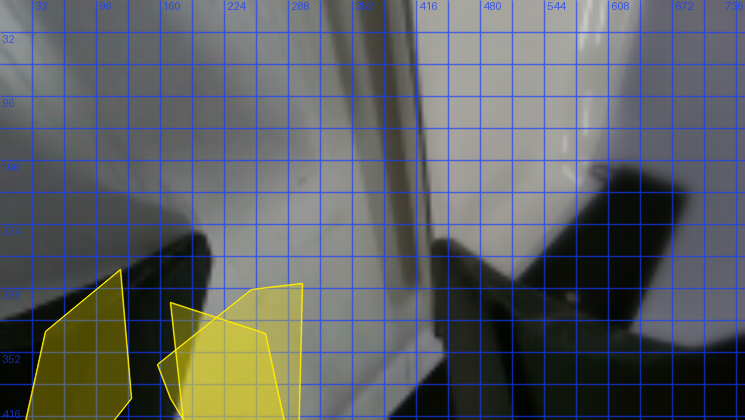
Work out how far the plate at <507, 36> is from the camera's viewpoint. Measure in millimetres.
The range from the camera to the plate at <507, 36> is 229 mm.
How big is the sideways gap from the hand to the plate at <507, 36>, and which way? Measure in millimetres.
To be in line with the plate at <507, 36>, the fingertips should slide 85 mm to the right.
